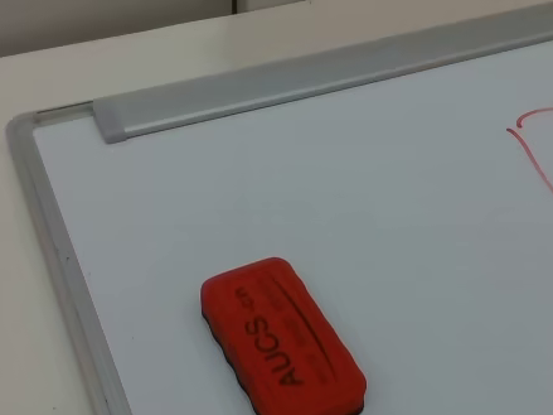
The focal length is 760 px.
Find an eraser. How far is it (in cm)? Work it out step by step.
Position in the image: (304, 384)
Edges: (235, 373), (328, 322)
Size in the image = √((328 - 235)² + (373 - 322)²) = 106 px
True size ≈ 5.9 cm
Distance = focal length × true size / size in the image = 760 × 5.9 / 106 = 42.3 cm
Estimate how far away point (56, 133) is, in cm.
55.4
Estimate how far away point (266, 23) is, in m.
0.66
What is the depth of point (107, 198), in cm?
51.5
